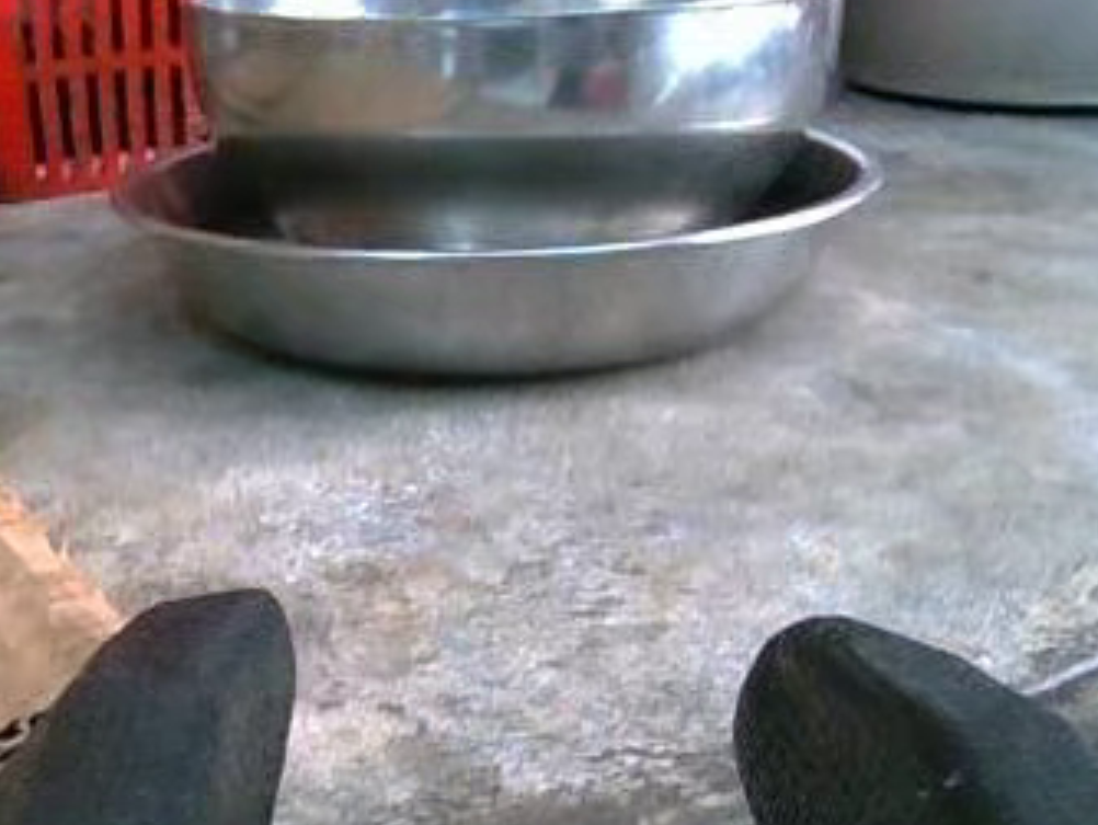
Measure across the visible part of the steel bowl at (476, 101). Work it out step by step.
Actual size ≈ 12.9 cm
Opposite edges: (209, 112), (826, 88)
Apparent size = √((826 - 209)² + (112 - 88)²) = 617 px
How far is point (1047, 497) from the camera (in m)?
0.207
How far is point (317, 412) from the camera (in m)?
0.246
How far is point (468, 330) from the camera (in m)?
0.236
